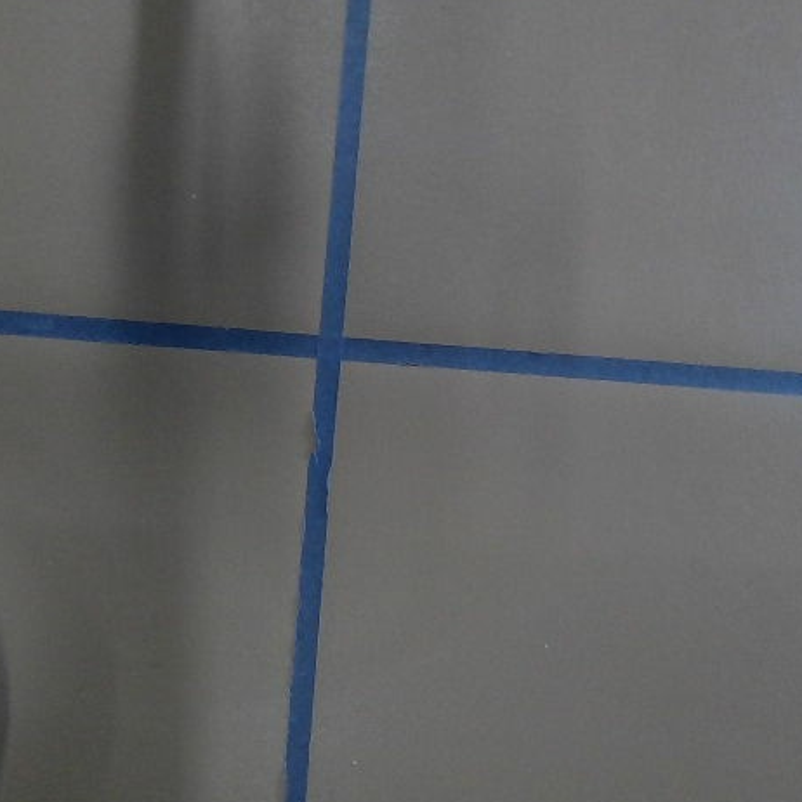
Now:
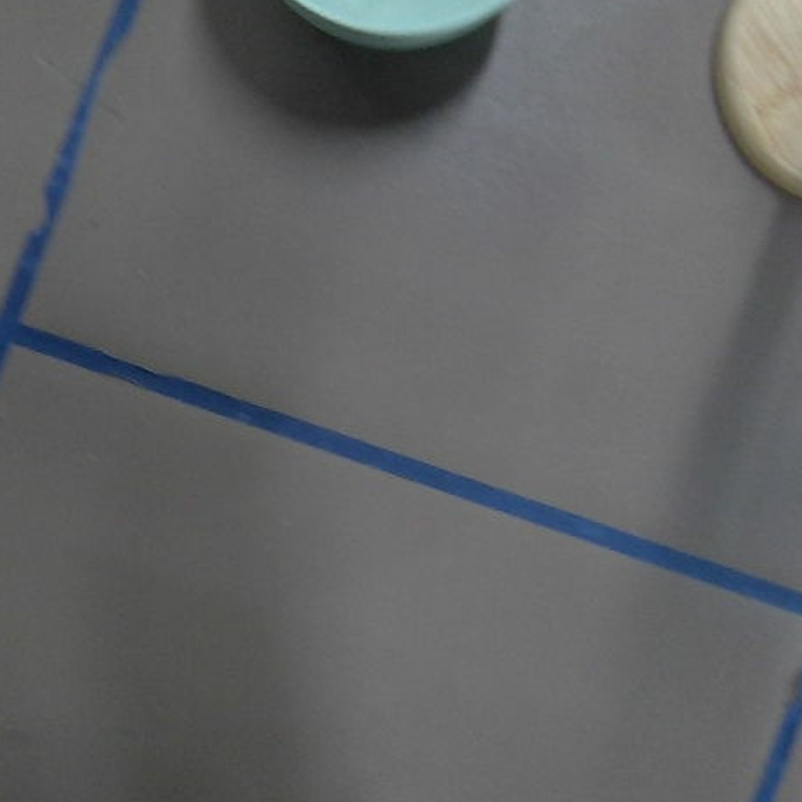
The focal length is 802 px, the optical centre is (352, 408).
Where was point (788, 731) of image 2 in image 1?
[313, 482]
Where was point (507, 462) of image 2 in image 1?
out of view
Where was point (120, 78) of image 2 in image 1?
out of view
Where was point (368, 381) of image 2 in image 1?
out of view
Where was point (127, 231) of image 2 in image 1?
out of view
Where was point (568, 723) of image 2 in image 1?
[69, 533]
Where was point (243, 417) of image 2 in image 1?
out of view
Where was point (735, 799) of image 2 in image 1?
[275, 569]
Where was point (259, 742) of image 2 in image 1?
out of view
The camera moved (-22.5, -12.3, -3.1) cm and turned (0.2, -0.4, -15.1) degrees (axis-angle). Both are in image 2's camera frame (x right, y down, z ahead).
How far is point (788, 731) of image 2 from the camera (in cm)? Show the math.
Same point in image 1: (313, 482)
Lens distortion: small
Corrected for the turn = (313, 482) rotated by (-0.2, 0.4, 15.1) degrees = (300, 473)
Parallax in x = 300 - 788 = -488 px
Pixels from centre = 300 - 352 = -52 px
Depth = (focal length · move right - pixels from centre · move ahead) / parallax = (802 · (-22.5) - (-52) · (-3.1)) / (-488) = (-18045 - 161.2) / (-488) = -18206.2 / (-488) = 37.3 cm
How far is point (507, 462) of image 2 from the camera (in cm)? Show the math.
Same point in image 1: out of view, so can't triangulate
Depth ≈ 36.4 cm
